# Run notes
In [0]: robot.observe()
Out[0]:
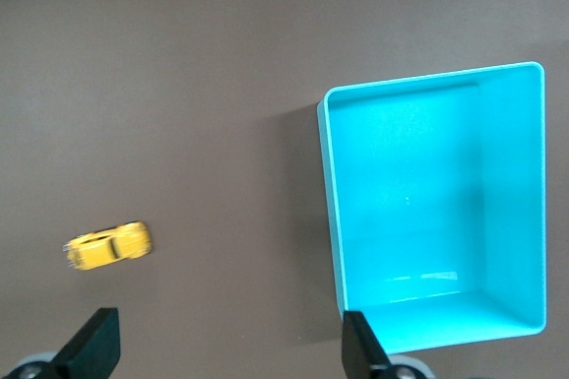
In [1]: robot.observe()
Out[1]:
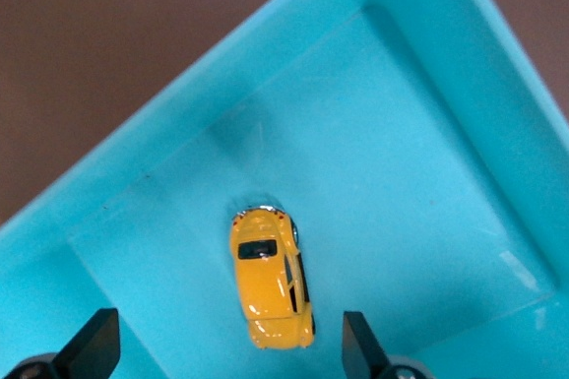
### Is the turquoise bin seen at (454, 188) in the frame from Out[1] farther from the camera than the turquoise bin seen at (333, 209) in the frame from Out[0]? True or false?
false

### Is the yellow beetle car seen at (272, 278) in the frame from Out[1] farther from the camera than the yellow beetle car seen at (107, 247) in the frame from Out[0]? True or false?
false

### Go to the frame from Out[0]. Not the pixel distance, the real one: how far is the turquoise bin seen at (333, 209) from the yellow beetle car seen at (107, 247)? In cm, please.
~29.8 centimeters

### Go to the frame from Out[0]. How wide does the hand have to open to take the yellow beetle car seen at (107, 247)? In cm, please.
~4.4 centimeters

